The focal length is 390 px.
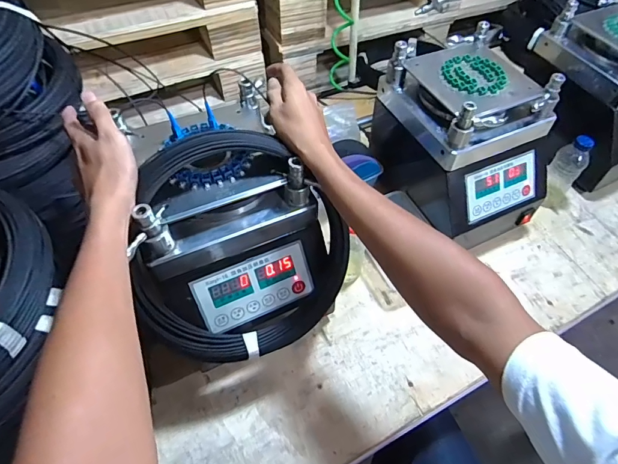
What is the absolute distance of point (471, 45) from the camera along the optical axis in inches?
27.05

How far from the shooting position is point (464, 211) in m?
0.64

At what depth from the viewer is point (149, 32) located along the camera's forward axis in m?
0.85

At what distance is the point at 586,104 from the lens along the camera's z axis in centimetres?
75.5

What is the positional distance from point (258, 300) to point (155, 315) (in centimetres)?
12.9

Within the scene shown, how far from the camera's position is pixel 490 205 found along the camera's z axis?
65.2 centimetres

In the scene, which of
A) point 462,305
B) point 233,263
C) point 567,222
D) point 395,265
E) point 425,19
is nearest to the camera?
point 462,305

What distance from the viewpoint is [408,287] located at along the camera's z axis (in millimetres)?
380

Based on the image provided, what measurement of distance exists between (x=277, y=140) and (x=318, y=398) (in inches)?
15.21

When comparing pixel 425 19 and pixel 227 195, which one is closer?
pixel 227 195

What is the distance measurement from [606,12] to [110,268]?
1032mm

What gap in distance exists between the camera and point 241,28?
0.93m

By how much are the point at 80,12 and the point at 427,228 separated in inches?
37.80

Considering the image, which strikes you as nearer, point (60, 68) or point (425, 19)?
point (60, 68)

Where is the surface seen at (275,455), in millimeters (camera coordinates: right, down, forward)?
(-45, 312, 556)

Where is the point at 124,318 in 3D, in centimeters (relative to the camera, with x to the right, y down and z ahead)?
(-14.4, 6.9, 32.4)

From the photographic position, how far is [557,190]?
0.81 metres

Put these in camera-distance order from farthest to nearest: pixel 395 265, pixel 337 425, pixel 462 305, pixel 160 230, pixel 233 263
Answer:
pixel 337 425 → pixel 233 263 → pixel 160 230 → pixel 395 265 → pixel 462 305

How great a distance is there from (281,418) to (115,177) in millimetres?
403

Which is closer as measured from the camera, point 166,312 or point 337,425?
point 166,312

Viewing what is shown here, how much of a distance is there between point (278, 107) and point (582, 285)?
660mm

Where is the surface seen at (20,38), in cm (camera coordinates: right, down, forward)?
(-40.0, -27.0, 57.7)

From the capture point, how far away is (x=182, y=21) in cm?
86.6
